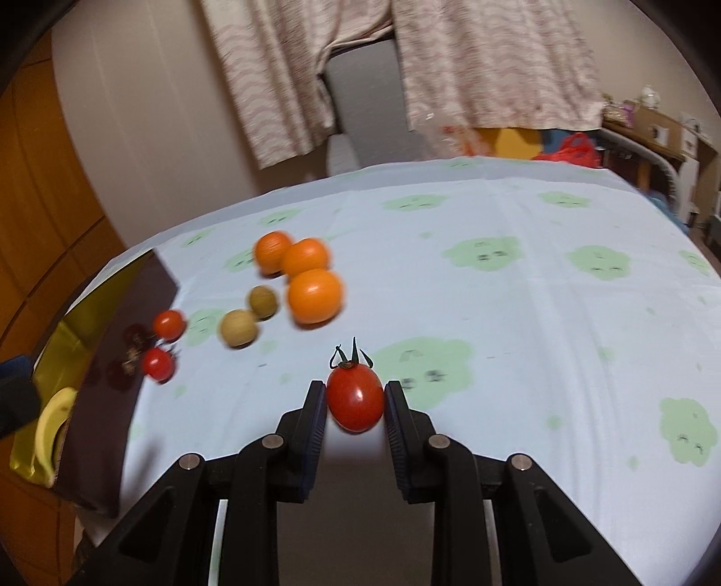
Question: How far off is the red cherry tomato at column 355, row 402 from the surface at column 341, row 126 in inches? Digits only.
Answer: 40.2

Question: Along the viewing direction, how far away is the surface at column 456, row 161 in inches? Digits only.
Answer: 13.9

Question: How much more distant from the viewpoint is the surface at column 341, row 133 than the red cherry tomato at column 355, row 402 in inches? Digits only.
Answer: 30.6

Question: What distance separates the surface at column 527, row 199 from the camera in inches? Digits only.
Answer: 9.6

